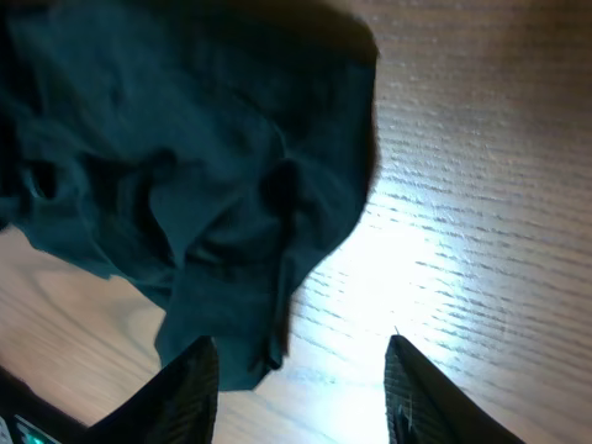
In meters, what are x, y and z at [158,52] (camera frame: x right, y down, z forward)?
(-0.052, -0.064, 0.151)

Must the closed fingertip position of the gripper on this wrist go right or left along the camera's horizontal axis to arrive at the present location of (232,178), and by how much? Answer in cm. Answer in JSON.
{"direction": "left", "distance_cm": 2.7}

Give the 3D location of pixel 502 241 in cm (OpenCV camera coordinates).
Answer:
(7.7, 0.7, 14.8)

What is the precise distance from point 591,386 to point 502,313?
4.3cm

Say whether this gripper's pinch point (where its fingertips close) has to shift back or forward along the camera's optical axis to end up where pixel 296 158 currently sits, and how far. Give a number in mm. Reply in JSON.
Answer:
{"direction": "forward", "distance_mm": 63}

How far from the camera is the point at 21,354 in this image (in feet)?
1.254

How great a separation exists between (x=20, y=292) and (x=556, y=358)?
0.378 meters

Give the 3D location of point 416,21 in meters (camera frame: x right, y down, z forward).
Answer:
(0.041, -0.068, 0.133)

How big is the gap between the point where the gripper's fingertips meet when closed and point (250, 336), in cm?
9.7

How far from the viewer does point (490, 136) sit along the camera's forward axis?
5.37 inches

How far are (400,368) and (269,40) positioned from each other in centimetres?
11.9

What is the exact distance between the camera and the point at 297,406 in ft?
0.770

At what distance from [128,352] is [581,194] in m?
0.291

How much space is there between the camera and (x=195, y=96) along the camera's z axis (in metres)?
0.151

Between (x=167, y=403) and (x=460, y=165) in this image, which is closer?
(x=167, y=403)

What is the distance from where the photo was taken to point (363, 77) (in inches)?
5.73

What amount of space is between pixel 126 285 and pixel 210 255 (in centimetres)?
11.5

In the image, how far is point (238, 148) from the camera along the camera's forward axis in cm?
15.5

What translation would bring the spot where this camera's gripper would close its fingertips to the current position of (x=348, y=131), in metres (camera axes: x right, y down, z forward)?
(0.019, -0.069, 0.057)

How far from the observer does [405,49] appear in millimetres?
138

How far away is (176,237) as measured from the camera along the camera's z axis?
0.179m

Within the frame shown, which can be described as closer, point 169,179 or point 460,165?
point 460,165

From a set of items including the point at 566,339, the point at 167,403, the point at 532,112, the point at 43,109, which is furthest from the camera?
the point at 43,109

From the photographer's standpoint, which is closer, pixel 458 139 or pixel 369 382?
pixel 458 139

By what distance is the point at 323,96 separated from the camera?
14.7cm

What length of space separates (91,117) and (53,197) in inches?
2.87

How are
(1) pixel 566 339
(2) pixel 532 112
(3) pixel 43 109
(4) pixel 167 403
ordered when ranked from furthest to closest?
(3) pixel 43 109 > (1) pixel 566 339 > (2) pixel 532 112 > (4) pixel 167 403
